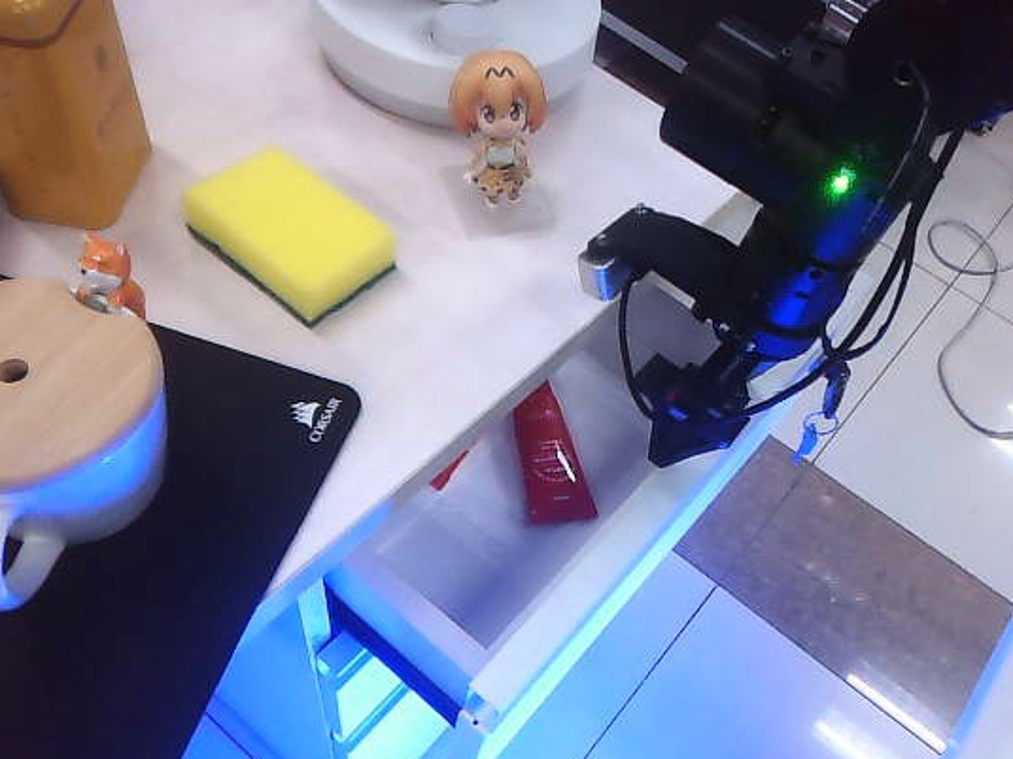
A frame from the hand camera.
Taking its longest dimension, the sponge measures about 103 millimetres.
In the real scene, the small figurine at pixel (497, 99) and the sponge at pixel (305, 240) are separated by 135 millimetres, point to point.
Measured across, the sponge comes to 72 millimetres.
